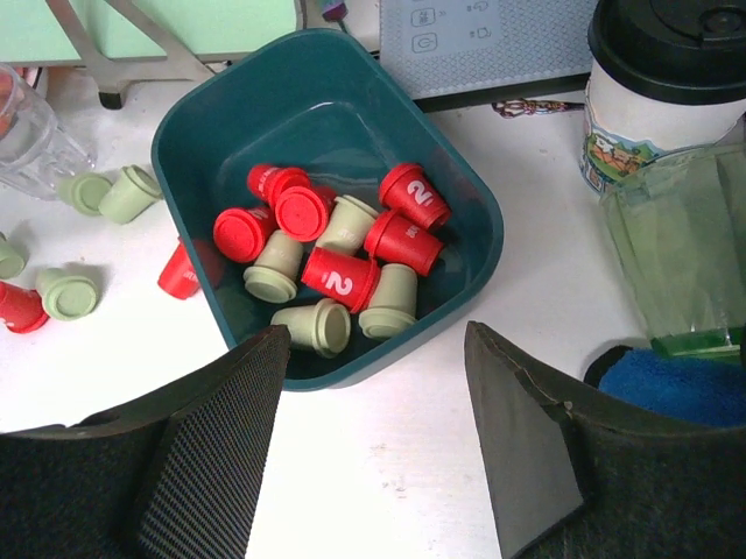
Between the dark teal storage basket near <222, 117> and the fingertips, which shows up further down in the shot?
The fingertips
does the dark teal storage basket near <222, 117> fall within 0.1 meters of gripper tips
No
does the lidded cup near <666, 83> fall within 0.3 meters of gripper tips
Yes
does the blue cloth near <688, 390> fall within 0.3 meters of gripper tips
Yes
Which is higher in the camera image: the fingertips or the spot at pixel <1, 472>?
The fingertips
